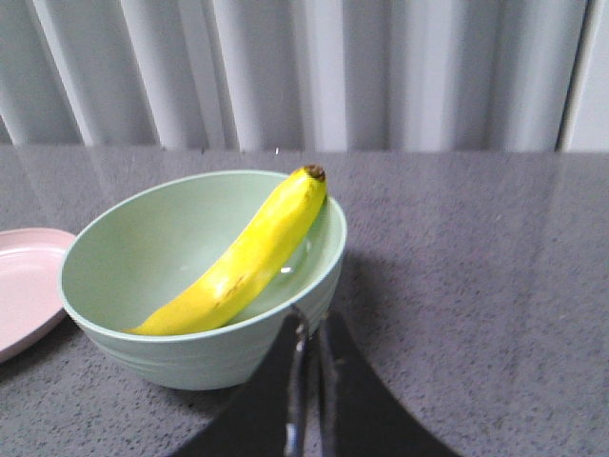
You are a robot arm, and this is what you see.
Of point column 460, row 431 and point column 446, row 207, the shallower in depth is point column 460, row 431.
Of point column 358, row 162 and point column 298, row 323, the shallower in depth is point column 298, row 323.
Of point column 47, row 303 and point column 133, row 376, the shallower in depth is point column 133, row 376.
